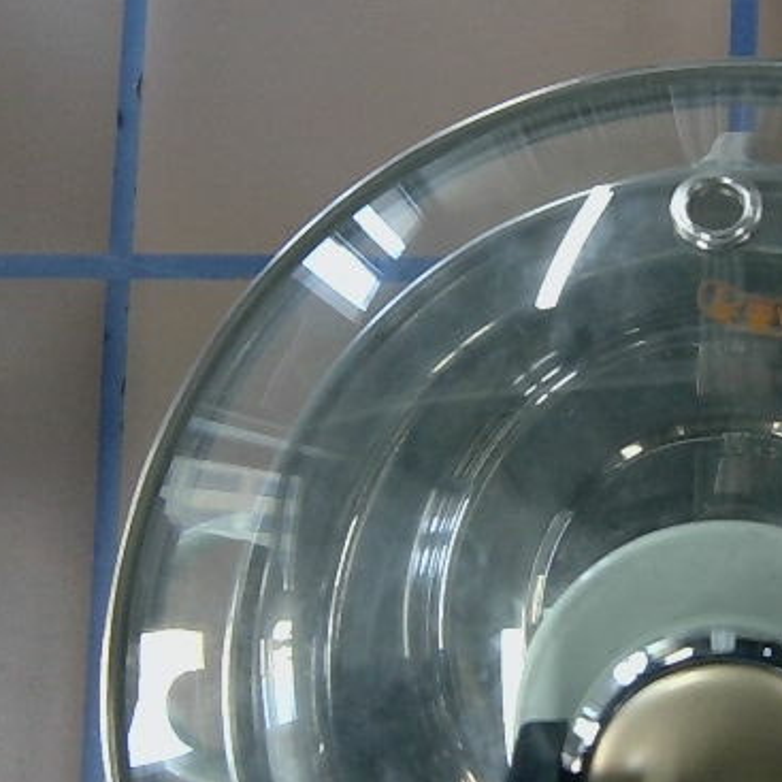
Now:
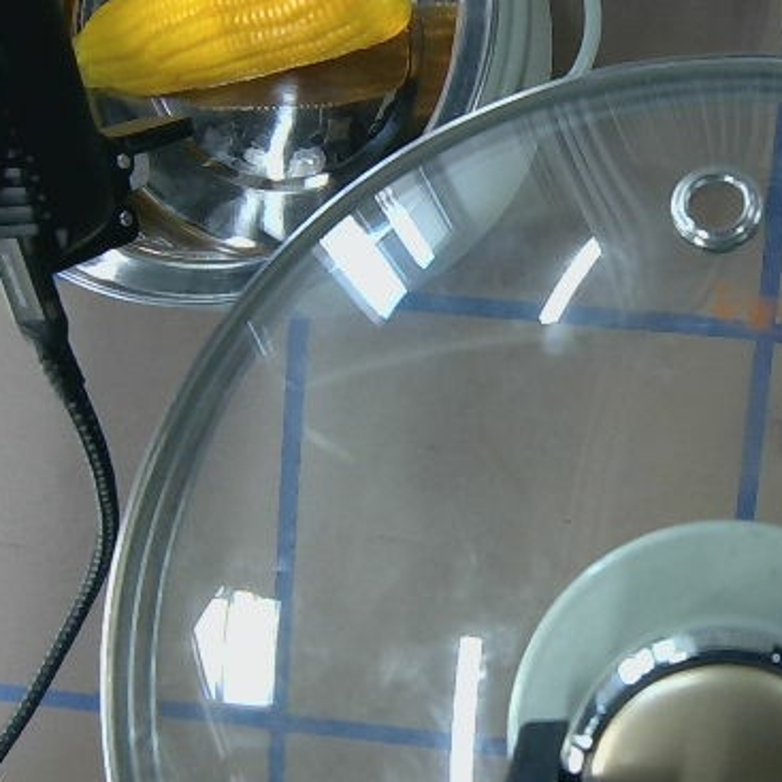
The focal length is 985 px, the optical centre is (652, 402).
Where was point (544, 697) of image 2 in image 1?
moved
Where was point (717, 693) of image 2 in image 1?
moved
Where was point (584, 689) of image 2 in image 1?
moved
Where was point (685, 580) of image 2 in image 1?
moved
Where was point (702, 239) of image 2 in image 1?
moved
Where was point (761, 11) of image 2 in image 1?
out of view
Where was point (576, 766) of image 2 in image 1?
moved
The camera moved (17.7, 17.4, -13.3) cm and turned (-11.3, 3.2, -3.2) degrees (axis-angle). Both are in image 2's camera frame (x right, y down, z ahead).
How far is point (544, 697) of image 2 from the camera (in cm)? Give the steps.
Same point in image 1: it moved, so can't triangulate
Depth ≈ 16.3 cm
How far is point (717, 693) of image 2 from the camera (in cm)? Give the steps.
Same point in image 1: it moved, so can't triangulate
Depth ≈ 13.5 cm
